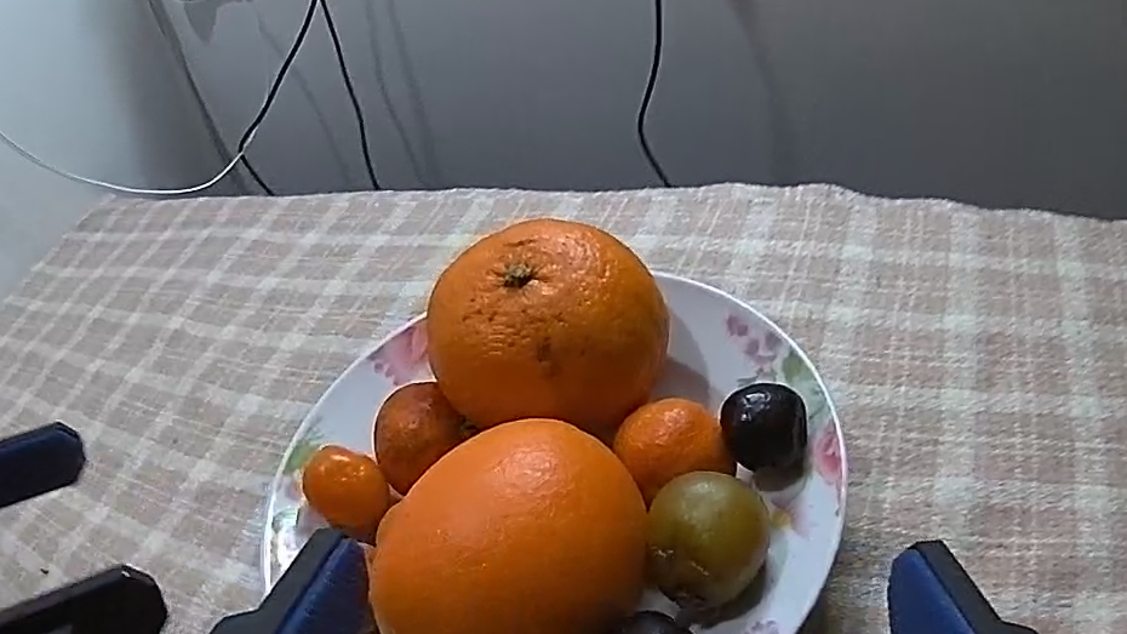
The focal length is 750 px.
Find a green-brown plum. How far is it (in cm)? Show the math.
Position in the image: (708, 538)
Endpoints: (656, 587), (756, 490)
Size in pixels = √((756 − 656)² + (587 − 490)²) = 139 px
Actual size ≈ 3.4 cm
Distance = focal length × actual size ÷ size in pixels = 750 × 3.4 ÷ 139 = 18.3 cm
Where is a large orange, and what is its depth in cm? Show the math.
Position in the image: (547, 326)
Endpoints: (424, 315), (669, 337)
Size in pixels = √((669 − 424)² + (337 − 315)²) = 246 px
Actual size ≈ 7.3 cm
Distance = focal length × actual size ÷ size in pixels = 750 × 7.3 ÷ 246 = 22.3 cm
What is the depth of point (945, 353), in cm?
25.6
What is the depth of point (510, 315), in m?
0.204
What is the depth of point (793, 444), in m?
0.197
